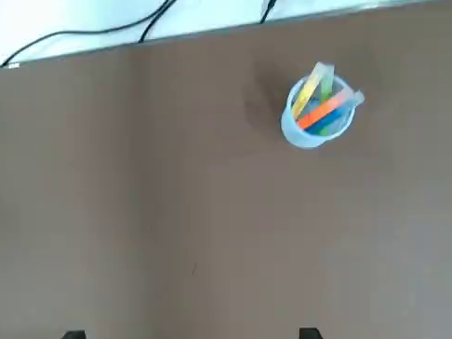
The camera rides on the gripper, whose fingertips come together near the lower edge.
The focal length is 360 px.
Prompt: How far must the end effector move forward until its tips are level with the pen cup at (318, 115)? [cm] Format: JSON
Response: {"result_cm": 36.8}

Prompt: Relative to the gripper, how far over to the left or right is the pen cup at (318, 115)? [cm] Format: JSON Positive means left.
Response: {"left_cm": -15.1}

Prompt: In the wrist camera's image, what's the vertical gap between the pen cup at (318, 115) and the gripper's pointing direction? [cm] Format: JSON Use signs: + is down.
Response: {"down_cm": -13.8}

